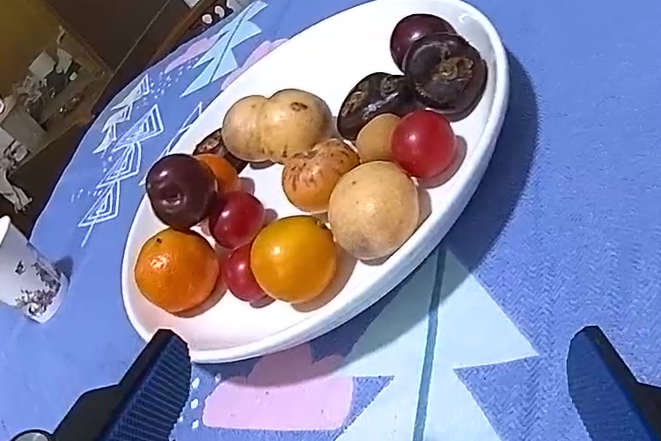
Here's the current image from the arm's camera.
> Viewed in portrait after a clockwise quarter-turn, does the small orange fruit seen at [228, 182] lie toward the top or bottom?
top
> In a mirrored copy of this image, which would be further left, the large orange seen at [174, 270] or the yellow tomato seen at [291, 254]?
the yellow tomato
